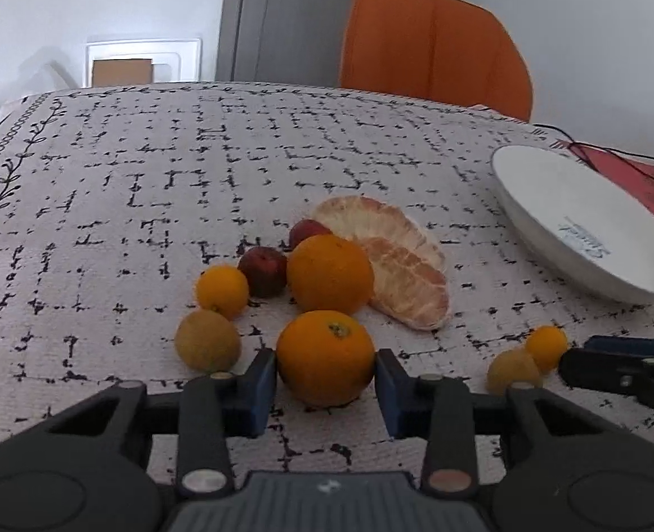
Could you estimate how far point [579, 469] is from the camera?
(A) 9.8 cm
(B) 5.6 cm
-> (B) 5.6 cm
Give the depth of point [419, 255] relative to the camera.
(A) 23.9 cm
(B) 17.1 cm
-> (A) 23.9 cm
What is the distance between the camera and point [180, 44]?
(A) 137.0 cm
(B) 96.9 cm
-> (A) 137.0 cm
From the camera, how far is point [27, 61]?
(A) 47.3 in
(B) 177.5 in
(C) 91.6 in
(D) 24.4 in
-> (A) 47.3 in
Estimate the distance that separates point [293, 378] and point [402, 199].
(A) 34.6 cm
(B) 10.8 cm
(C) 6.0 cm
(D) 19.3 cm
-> (D) 19.3 cm
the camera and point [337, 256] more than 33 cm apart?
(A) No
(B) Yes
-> (A) No
